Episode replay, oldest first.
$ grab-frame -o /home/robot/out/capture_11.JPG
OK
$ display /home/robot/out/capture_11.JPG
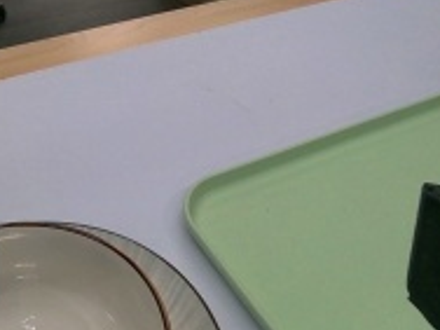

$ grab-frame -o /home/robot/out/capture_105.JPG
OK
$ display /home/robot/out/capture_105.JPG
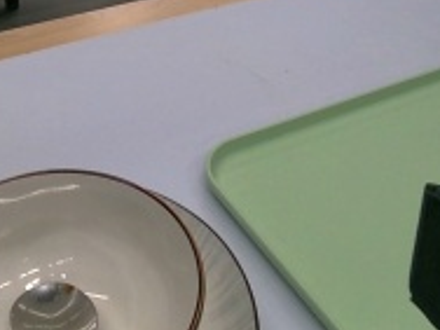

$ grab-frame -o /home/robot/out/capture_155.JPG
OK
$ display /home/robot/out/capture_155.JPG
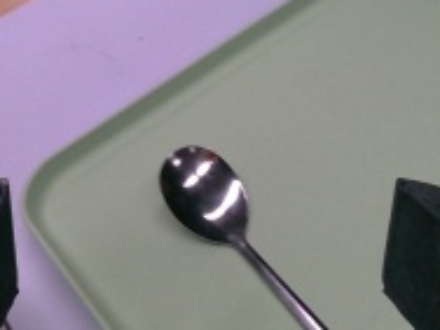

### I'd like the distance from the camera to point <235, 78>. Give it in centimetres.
30.5 centimeters

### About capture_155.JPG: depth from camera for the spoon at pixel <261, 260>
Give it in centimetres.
21.8 centimeters

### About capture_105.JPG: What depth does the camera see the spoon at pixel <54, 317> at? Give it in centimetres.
21.0 centimeters

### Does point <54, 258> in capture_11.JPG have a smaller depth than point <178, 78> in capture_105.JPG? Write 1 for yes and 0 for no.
1

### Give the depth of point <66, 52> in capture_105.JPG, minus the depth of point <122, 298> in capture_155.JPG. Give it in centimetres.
22.4 centimeters

